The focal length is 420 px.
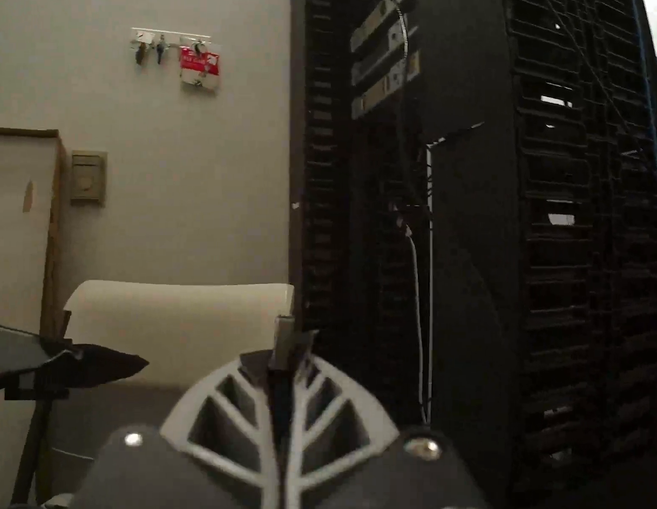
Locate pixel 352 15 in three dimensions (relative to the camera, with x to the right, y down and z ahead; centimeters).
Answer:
(7.0, -61.8, 102.6)

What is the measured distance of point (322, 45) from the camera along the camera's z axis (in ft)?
3.39

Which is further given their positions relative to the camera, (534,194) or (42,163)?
(42,163)

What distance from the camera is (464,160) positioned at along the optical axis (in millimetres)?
477

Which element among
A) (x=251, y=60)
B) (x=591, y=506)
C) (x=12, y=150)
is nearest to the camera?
(x=591, y=506)

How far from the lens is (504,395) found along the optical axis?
1.366 ft

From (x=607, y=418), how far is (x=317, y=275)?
0.68 meters

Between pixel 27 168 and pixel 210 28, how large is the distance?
2.019 ft

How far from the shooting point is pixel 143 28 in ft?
3.25

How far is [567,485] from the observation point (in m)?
0.43

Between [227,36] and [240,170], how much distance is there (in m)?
0.38

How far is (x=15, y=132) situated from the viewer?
31.59 inches

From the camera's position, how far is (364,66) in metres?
0.97

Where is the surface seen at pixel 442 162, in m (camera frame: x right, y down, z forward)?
(0.141, -0.113, 0.511)

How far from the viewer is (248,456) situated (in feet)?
0.26

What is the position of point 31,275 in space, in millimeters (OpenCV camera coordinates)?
(-638, 46, 789)

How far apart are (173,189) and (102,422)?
2.050 feet

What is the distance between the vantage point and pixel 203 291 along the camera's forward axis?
812mm

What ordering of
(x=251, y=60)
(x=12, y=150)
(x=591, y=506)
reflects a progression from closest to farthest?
1. (x=591, y=506)
2. (x=12, y=150)
3. (x=251, y=60)

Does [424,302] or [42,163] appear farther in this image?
[424,302]

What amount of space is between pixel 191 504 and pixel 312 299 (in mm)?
971

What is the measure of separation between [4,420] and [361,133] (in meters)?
1.06

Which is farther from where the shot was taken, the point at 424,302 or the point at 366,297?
the point at 424,302
